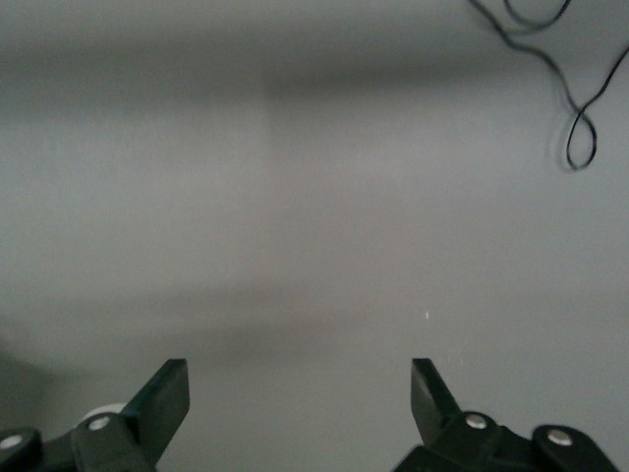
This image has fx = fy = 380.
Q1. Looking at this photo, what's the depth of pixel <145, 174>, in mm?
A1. 517 mm.

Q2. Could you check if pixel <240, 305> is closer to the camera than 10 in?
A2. no

